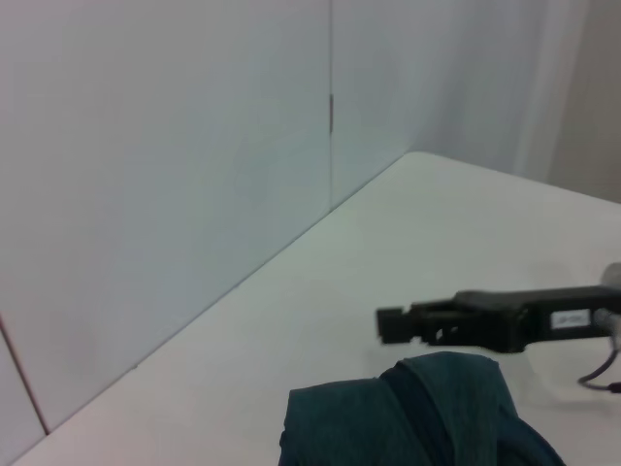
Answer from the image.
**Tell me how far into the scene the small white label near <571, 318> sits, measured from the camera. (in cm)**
38.9 centimetres

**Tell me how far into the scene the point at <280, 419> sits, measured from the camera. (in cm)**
46.6 centimetres

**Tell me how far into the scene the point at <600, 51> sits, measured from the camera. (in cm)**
134.5 centimetres

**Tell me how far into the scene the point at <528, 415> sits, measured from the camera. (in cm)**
46.6 centimetres

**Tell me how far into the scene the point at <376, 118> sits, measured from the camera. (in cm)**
71.5 centimetres

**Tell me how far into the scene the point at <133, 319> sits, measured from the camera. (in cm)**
48.9 centimetres

